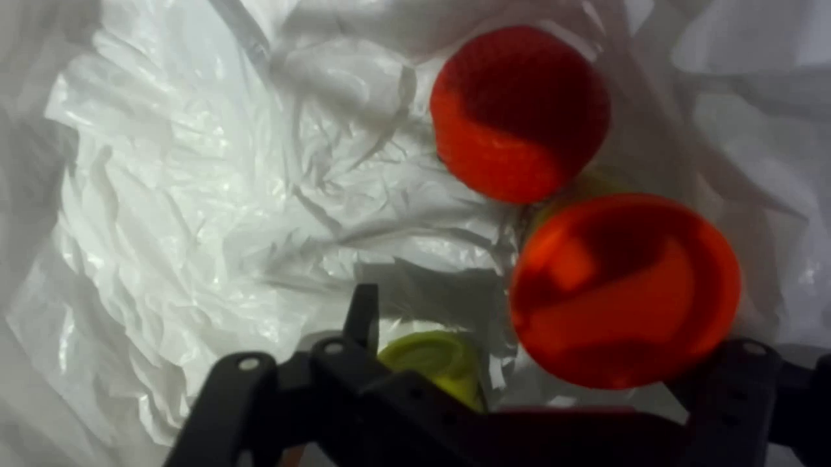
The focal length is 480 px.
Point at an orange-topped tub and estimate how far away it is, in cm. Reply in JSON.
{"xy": [623, 291], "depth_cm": 11.4}
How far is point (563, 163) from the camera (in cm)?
11.4
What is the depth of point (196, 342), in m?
0.187
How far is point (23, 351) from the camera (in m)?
0.161
